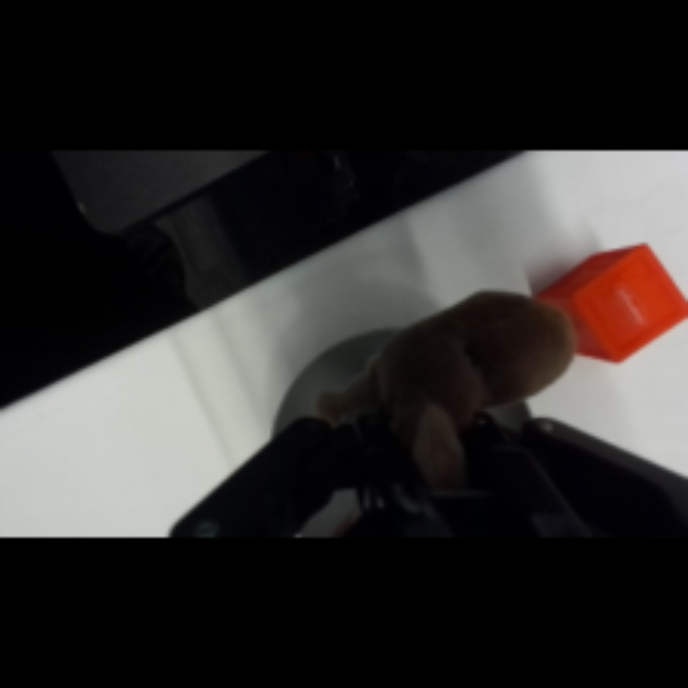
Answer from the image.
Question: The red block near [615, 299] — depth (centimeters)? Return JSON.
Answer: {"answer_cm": 23.4}

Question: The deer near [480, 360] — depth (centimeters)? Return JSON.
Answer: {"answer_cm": 12.2}

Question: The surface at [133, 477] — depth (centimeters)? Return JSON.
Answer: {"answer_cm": 31.6}

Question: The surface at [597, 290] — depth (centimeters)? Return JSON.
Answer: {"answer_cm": 23.4}

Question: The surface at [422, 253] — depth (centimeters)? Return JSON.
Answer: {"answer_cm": 28.5}

